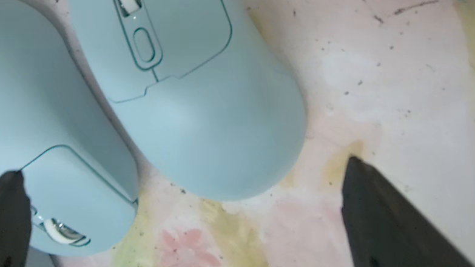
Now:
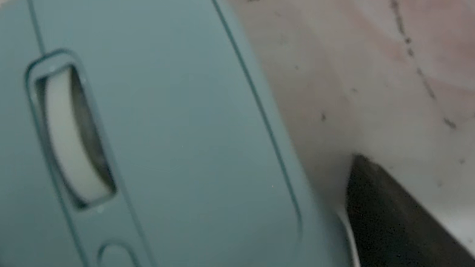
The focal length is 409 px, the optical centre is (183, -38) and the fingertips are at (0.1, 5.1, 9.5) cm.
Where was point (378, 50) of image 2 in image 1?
out of view
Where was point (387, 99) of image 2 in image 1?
[334, 1]
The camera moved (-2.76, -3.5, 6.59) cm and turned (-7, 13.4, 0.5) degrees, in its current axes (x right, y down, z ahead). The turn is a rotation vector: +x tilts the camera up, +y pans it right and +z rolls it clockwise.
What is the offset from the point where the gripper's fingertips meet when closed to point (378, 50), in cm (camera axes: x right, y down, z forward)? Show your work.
In image 1: out of view, so can't triangulate
Depth by eye ≈ 9.0 cm
Right of the camera = (x − centre x) × depth ÷ focal length = (378 − 183) × 9.0 ÷ 409 = 4.3 cm
Down from the camera = (y − centre y) × depth ÷ focal length = (50 − (-38)) × 9.0 ÷ 409 = 1.9 cm
Offset = (right, down, depth) − fingertips = (4.3, 1.9, 9.0) − (0.1, 5.1, 9.5) = (4.2, -3.2, -0.5) cm
Between the fingers? no
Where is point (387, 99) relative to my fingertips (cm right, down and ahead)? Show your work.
In image 1: (334, 1)
Lens distortion: small
With the camera's turn undone = (334, 1) rotated by (7, -13.4, -0.5) degrees = (232, -51)
Shift in x = 232 − 387 = -155 px
Pixels from centre = 232 − 183 = 49 px
Depth = (focal length × move right − pixels from centre × move ahead) ÷ shift = (409 × (-2.76) − 49 × 6.59) ÷ (-155) = (-1128.84 − 322.91) ÷ (-155) = -1451.75 ÷ (-155) = 9.4 cm
Right of the camera ≈ 4.7 cm
Down from the camera ≈ 2.9 cm
Offset = (right, down, depth) − fingertips = (4.7, 2.9, 9.4) − (0.1, 5.1, 9.5) = (4.6, -2.2, -0.1) cm
Between the fingers? no
